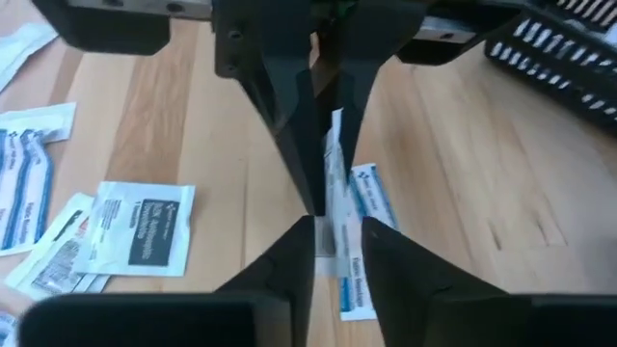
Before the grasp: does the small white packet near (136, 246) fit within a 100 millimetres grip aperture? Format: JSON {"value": true}
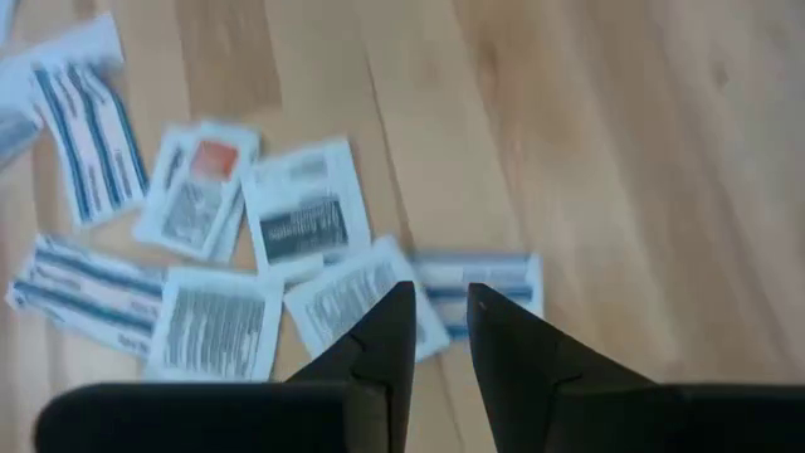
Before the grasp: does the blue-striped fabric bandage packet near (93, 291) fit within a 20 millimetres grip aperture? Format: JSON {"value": false}
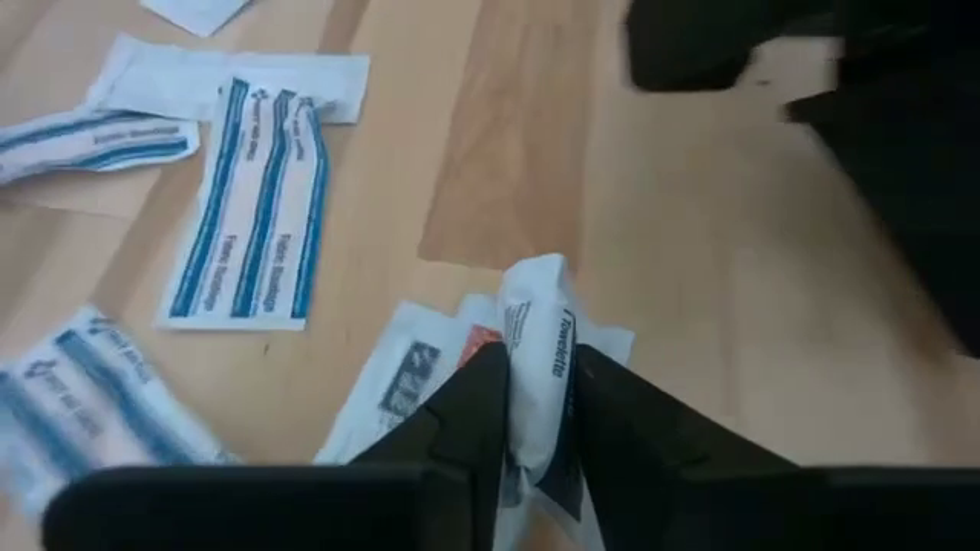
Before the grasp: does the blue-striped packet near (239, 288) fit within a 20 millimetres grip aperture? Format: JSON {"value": false}
